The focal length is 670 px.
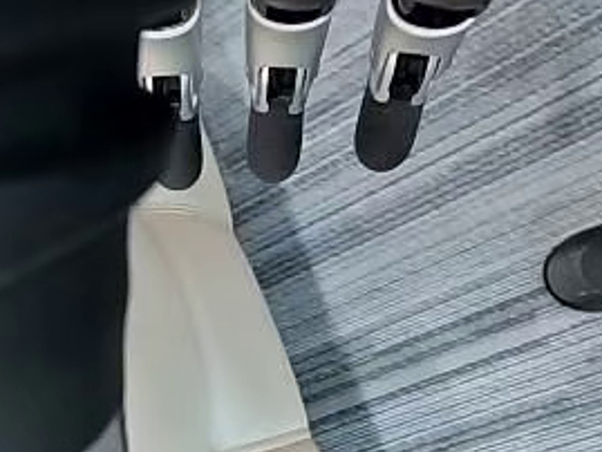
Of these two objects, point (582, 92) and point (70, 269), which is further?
point (582, 92)

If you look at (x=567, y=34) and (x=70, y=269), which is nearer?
(x=70, y=269)

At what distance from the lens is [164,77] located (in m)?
0.145

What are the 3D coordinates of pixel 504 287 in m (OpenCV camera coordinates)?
(0.169, 0.052, 0.592)

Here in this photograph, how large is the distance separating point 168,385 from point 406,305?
0.255m

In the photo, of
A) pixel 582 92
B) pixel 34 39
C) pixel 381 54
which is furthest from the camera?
pixel 582 92

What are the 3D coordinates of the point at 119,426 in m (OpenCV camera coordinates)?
(-0.019, 0.022, 0.071)

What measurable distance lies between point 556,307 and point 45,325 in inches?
22.47

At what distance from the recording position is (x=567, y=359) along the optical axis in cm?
57.2

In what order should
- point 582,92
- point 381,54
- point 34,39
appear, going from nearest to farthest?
point 34,39 < point 381,54 < point 582,92

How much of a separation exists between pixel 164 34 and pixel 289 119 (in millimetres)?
54

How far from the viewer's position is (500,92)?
1.977 feet

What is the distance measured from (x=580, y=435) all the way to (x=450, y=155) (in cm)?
25.0

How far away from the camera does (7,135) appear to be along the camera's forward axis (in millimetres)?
50

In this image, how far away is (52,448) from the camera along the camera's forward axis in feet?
0.203

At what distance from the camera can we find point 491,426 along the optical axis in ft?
1.931

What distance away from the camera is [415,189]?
0.624 meters

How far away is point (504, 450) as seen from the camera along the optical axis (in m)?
0.584

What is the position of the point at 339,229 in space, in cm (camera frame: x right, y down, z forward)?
(3.5, 0.4, 64.7)

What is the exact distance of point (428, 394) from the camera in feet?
1.992

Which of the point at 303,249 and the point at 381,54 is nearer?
the point at 381,54

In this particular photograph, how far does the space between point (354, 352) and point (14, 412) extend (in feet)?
1.931

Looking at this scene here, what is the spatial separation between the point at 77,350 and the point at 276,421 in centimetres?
51.4
